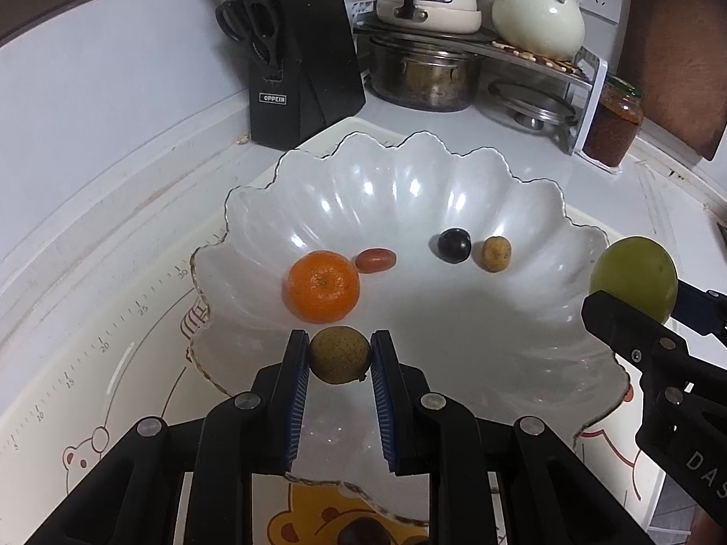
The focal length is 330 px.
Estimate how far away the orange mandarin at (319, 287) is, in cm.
21.6
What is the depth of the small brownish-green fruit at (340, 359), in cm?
11.7
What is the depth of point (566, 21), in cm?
29.7
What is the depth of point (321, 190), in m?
0.266
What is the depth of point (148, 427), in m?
0.062
